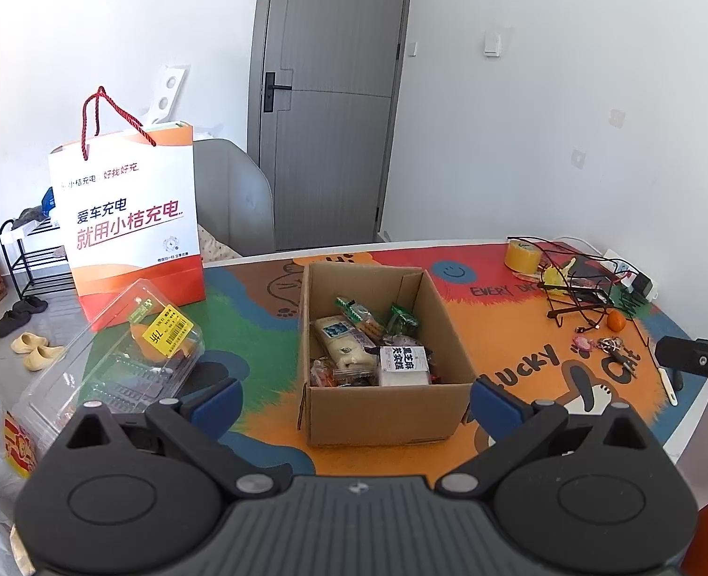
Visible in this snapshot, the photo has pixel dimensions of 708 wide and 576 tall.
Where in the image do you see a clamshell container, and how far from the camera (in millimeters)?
[122,359], 355 millimeters

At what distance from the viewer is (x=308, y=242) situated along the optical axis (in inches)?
85.92

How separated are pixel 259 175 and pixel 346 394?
85.5 centimetres

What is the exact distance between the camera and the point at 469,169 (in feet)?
4.468

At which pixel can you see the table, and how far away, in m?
(516, 340), 0.486 m

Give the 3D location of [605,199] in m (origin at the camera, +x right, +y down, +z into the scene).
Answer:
(0.715, -0.258, 0.787)

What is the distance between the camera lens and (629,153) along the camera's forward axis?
2.203 ft

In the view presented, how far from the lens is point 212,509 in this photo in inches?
1.92

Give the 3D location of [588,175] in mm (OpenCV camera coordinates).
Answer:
(692, -337, 826)

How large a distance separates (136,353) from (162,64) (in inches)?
67.51

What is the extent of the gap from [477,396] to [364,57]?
203.1 cm

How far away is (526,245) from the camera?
693 mm

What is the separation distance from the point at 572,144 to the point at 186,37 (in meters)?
1.772

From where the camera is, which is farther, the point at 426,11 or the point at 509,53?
the point at 426,11

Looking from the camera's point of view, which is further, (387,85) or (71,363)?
(387,85)

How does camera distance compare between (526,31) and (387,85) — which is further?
(387,85)

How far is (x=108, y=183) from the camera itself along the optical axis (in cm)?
33.3

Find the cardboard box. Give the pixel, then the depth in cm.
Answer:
[385,406], 27.5 cm

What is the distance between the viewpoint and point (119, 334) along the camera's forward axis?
32.3cm

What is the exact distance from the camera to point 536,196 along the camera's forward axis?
41.08 inches
